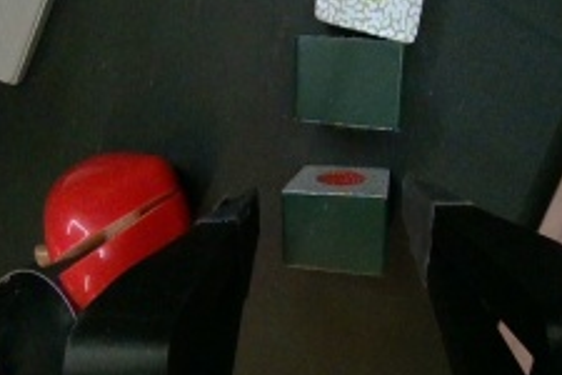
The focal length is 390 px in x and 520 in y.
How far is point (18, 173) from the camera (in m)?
0.226
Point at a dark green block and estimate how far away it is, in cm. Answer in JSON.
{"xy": [355, 83], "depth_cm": 13.4}
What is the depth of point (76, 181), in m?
0.161
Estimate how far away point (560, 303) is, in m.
0.072
